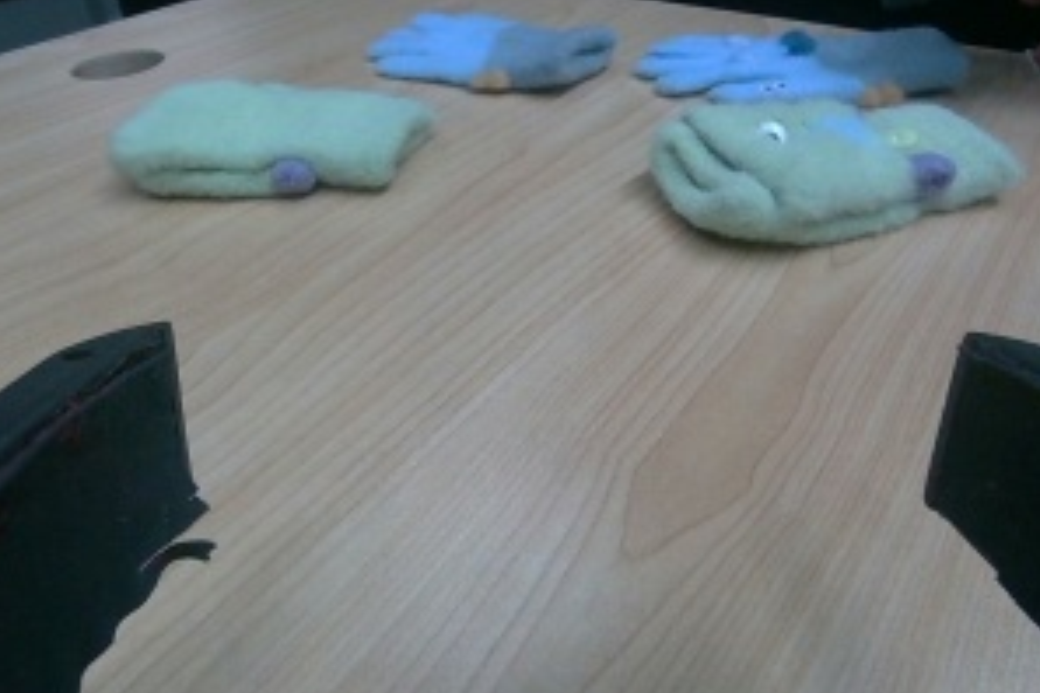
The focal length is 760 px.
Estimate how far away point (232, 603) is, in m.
0.15
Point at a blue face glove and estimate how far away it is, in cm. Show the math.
Location: (484, 54)
Edge pixels: (369, 52), (611, 52)
Size in pixels = 611 − 369 = 242 px
Real size ≈ 12.7 cm
Depth = focal length × real size / size in pixels = 760 × 12.7 / 242 = 39.9 cm
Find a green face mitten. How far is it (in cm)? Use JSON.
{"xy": [789, 173], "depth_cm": 23.2}
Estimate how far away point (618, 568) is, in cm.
15.0
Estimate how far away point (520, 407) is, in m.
0.19
